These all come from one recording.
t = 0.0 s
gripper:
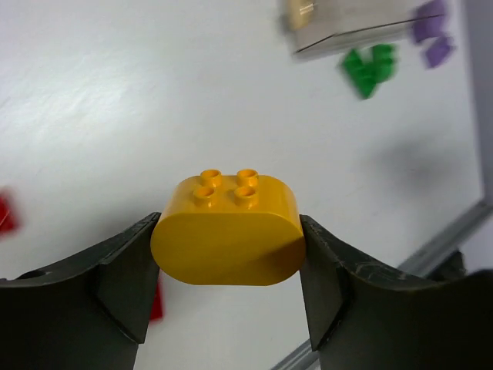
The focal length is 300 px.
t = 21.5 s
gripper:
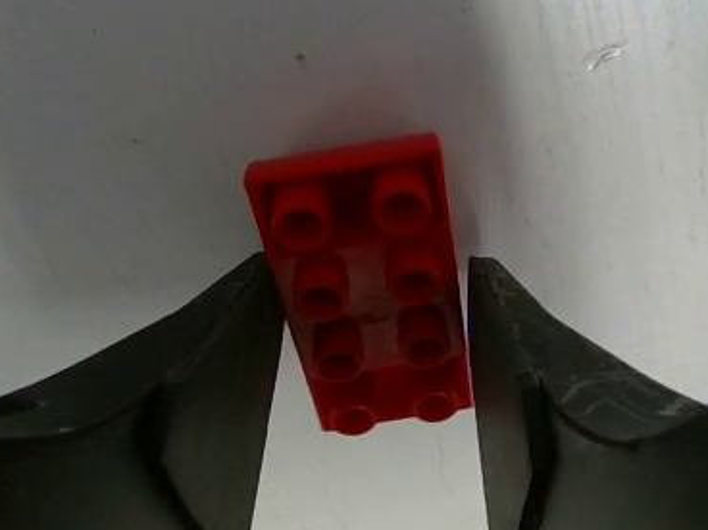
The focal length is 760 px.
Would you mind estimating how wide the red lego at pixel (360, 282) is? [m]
0.032m
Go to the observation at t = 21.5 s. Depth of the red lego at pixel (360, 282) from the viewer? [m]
0.135m
